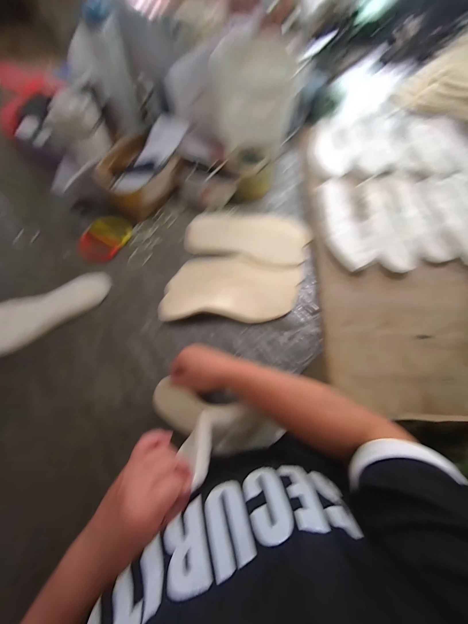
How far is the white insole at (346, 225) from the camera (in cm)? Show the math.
Edges: (326, 181), (360, 271)
Physical span ≈ 23.3 cm
Span in pixels = √((360 − 326)² + (271 − 181)²) = 96 px
Focal length ≈ 230 px
Depth = focal length × physical span ÷ span in pixels = 230 × 23.3 ÷ 96 = 55.8 cm
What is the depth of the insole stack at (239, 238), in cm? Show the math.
Edges: (187, 227), (308, 244)
Physical span ≈ 30.1 cm
Span in pixels = √((308 − 187)² + (244 − 227)²) = 122 px
Depth = focal length × physical span ÷ span in pixels = 230 × 30.1 ÷ 122 = 56.7 cm
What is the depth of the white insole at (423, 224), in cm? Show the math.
Edges: (394, 174), (444, 262)
Physical span ≈ 24.7 cm
Span in pixels = √((444 − 394)² + (262 − 174)²) = 101 px
Depth = focal length × physical span ÷ span in pixels = 230 × 24.7 ÷ 101 = 56.2 cm
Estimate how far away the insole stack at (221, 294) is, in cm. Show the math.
Edges: (165, 288), (298, 291)
Physical span ≈ 29.1 cm
Span in pixels = √((298 − 165)² + (291 − 288)²) = 133 px
Depth = focal length × physical span ÷ span in pixels = 230 × 29.1 ÷ 133 = 50.3 cm
